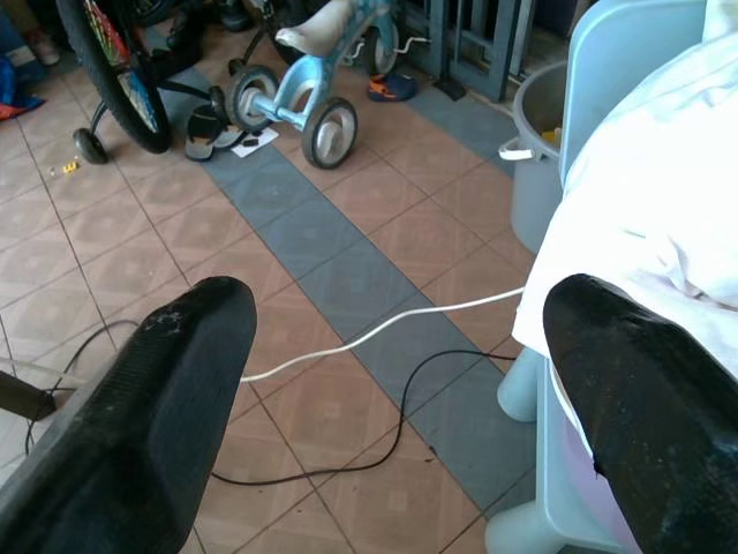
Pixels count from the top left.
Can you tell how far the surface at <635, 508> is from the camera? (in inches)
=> Looks like 3 inches.
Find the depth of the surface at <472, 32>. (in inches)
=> I'd say 47 inches.
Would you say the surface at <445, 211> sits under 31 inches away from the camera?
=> No
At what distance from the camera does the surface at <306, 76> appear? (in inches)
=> Its depth is about 46 inches.
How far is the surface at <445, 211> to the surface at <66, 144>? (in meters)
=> About 1.11 meters.
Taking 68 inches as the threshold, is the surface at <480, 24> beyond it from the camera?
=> No
